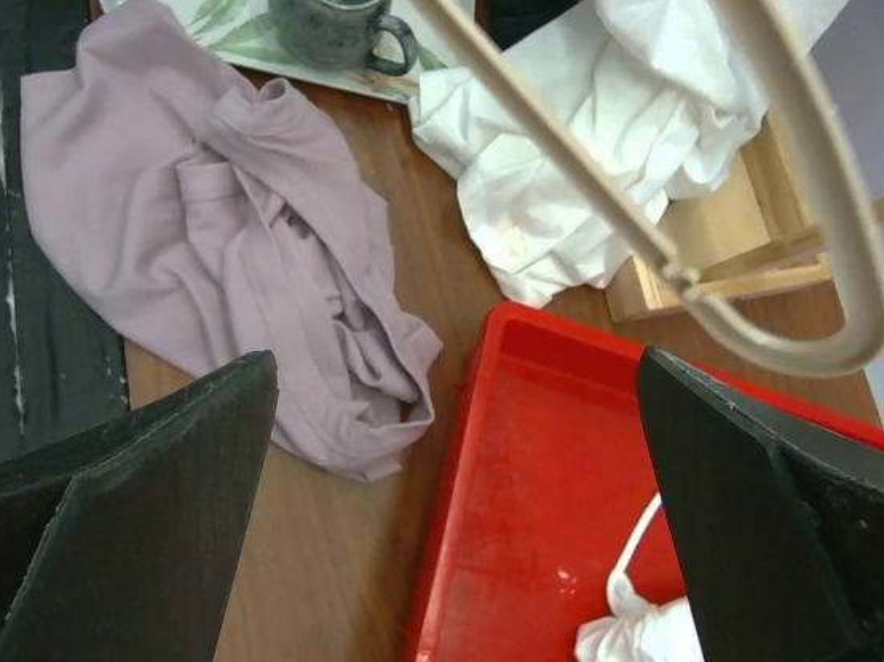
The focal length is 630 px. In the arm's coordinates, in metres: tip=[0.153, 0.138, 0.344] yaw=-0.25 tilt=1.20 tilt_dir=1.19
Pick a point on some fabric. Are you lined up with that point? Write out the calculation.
Fabric: at (201, 206)
Spot straight below the gripper: (311, 440)
Error right in the picture ≈ -0.087 m
Error up in the picture ≈ 0.155 m
Picture right, in the arm's axes = (cos(yaw), sin(yaw)) = (cos(-0.25), sin(-0.25)) = (0.969, -0.247)
Picture up, in the arm's axes = (-sin(yaw), cos(yaw)) = (0.247, 0.969)
Move = error right × picture right + error up × picture up = -0.087 × (0.969, -0.247) + 0.155 × (0.247, 0.969) = (-0.046, 0.172) m
Target = tip + move = (0.153, 0.138) + (-0.046, 0.172) = (0.107, 0.310) m
Distance to move = √((-0.046)² + 0.172²) = 0.178 m
Lined up (within 0.02 m)? 0.178 ≥ 0.02, so no
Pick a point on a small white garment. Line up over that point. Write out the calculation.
Small white garment: at (642, 70)
Spot straight below the gripper: (311, 440)
Error right in the picture ≈ 0.230 m
Error up in the picture ≈ 0.290 m
Picture right, in the arm's axes = (cos(yaw), sin(yaw)) = (cos(-0.25), sin(-0.25)) = (0.969, -0.247)
Picture up, in the arm's axes = (-sin(yaw), cos(yaw)) = (0.247, 0.969)
Move = error right × picture right + error up × picture up = 0.230 × (0.969, -0.247) + 0.290 × (0.247, 0.969) = (0.294, 0.224) m
Target = tip + move = (0.153, 0.138) + (0.294, 0.224) = (0.447, 0.362) m
Distance to move = √(0.294² + 0.224²) = 0.370 m
Lined up before the move (within 0.02 m)? 0.370 ≥ 0.02, so no
